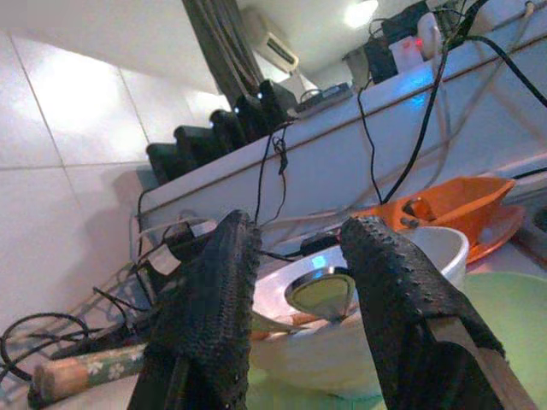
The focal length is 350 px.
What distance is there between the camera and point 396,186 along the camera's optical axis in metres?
0.508

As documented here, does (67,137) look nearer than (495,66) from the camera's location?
No

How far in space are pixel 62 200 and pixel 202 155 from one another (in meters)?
0.281

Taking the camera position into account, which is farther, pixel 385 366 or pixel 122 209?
pixel 122 209

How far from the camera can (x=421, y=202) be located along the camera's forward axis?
270mm

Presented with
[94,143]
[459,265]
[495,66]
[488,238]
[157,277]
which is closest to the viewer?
[459,265]

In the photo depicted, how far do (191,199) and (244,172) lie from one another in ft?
0.468

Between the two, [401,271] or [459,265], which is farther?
[459,265]

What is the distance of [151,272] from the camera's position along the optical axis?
61.0cm

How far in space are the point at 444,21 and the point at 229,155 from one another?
419 millimetres

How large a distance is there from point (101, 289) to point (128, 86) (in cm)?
55.5

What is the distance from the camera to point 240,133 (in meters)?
0.738

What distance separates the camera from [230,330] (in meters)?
0.064

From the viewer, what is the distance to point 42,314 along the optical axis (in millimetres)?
514

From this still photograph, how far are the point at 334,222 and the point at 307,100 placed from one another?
213 mm

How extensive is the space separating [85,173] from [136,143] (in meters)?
0.194

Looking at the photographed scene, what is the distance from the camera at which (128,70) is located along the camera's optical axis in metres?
0.939

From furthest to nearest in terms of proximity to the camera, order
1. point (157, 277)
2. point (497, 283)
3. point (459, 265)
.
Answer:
point (157, 277) > point (497, 283) > point (459, 265)

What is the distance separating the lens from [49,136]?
0.654 meters

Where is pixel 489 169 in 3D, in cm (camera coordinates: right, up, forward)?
(33.4, 6.0, 53.3)

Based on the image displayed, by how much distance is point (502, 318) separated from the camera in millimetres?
204

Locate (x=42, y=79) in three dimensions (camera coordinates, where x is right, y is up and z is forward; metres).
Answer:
(-0.466, 0.257, 0.685)

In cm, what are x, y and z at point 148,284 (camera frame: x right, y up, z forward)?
(-24.2, -14.6, 65.7)
